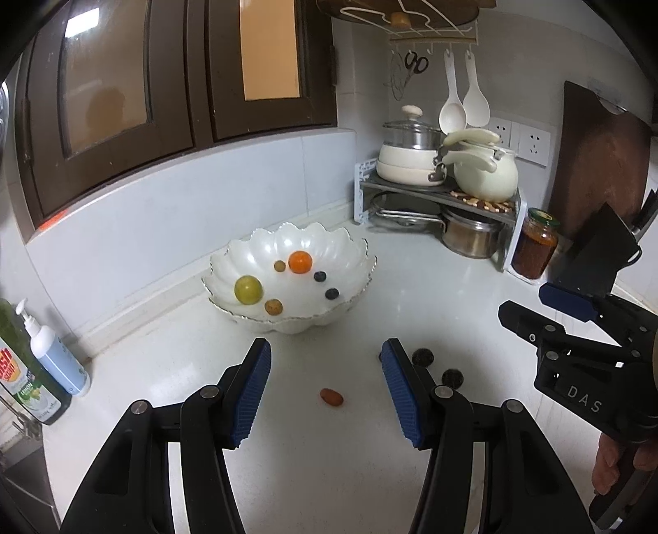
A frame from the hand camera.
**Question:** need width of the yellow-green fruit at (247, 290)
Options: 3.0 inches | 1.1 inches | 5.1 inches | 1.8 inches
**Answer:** 1.8 inches

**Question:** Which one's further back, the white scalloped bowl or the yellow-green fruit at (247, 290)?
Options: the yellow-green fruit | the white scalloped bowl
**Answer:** the white scalloped bowl

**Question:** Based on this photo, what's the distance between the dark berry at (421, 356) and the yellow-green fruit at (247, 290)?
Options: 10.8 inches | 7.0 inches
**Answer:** 10.8 inches

